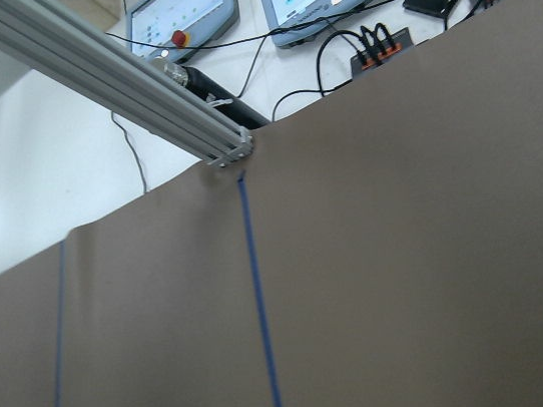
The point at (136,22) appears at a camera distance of 104.9 centimetres.
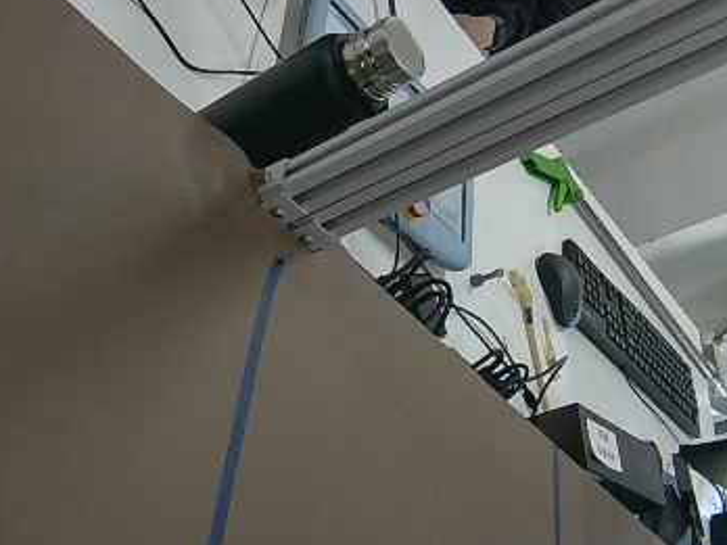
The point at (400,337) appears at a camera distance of 77.4 centimetres.
